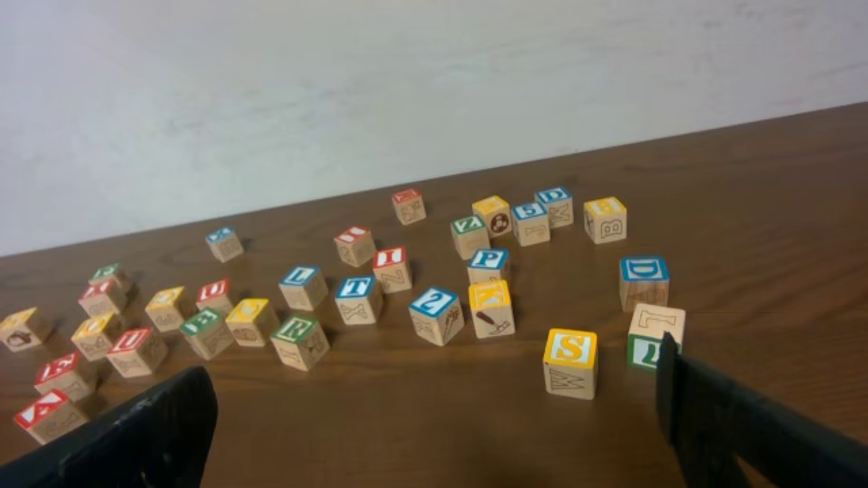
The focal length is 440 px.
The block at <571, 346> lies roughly 20.6 cm from the fingertips.
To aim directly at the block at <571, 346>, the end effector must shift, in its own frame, down.
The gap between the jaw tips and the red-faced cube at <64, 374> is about 41.6 cm.
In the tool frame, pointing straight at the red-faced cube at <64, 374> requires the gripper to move down.
